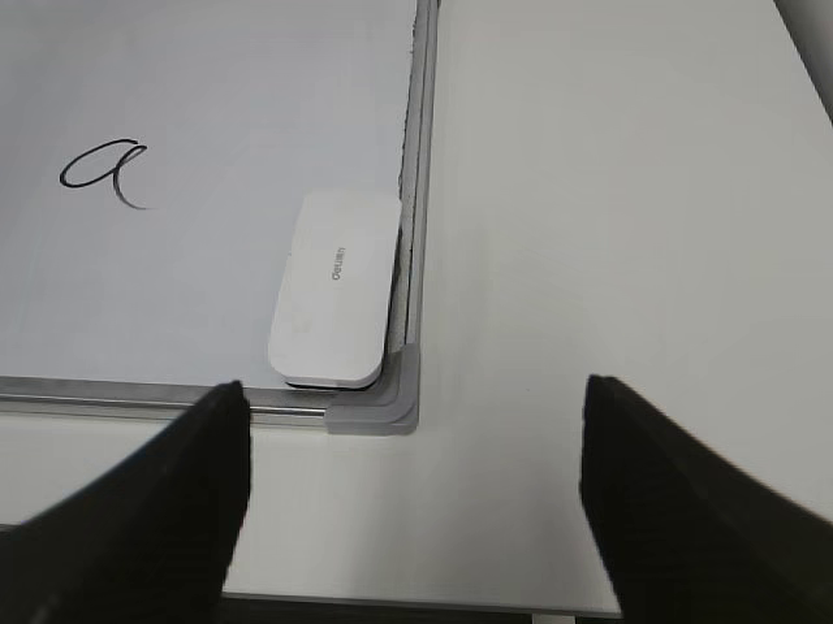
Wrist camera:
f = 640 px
> Does the end effector have to travel left to line up with the blackboard at (236, 117)?
yes
> The eraser at (335, 290), left or right of the fingertips, and how much (millimeters)? Roughly is fine.
left 39mm
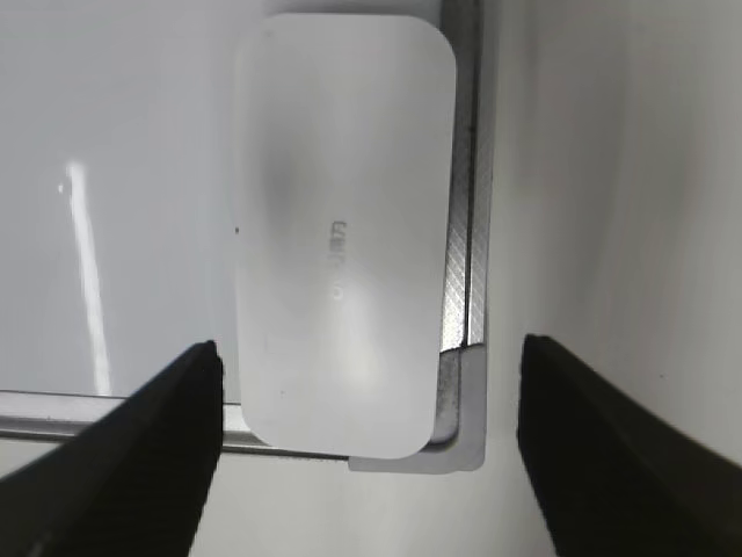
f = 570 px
> The eraser at (342, 226), left or right of the fingertips, and how much (millimeters)? Roughly is fine.
left 6mm
